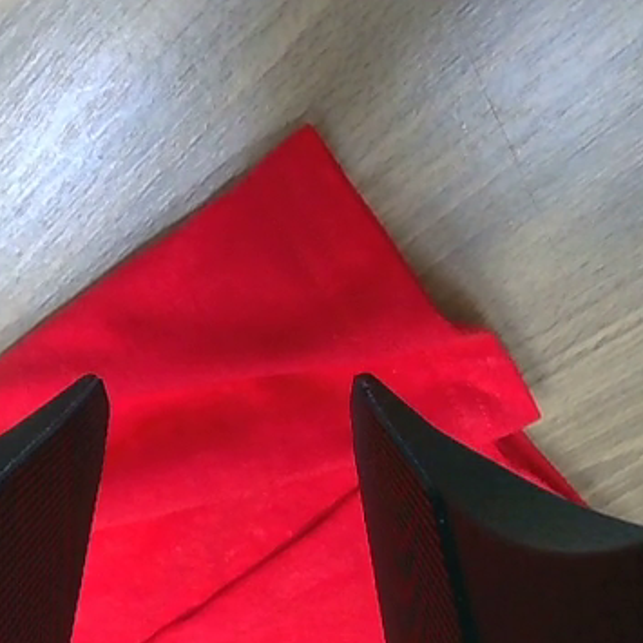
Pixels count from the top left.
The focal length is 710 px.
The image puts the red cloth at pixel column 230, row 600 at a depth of 10.3 in.
